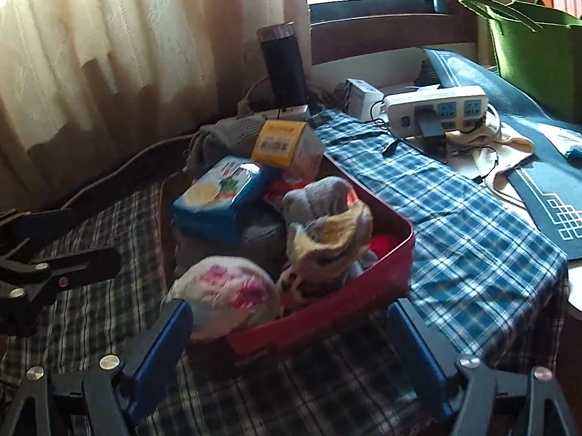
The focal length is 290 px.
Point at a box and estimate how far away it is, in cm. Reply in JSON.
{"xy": [288, 145], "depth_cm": 24.3}
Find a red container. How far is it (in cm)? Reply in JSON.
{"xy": [382, 284], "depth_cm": 18.8}
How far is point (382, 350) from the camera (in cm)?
18.1
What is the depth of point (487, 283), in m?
0.19
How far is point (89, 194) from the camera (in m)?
0.52
